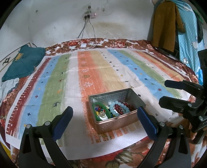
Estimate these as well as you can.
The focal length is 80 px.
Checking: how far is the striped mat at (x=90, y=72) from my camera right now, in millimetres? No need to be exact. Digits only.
450

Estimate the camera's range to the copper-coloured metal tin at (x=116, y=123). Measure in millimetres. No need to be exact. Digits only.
179

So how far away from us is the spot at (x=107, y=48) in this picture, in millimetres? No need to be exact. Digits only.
863

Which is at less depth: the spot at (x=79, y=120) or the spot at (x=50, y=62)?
spot at (x=79, y=120)

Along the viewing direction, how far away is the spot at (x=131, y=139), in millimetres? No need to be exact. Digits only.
178

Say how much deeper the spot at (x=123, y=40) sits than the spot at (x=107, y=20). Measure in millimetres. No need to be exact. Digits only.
199

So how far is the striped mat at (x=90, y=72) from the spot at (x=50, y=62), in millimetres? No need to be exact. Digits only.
447

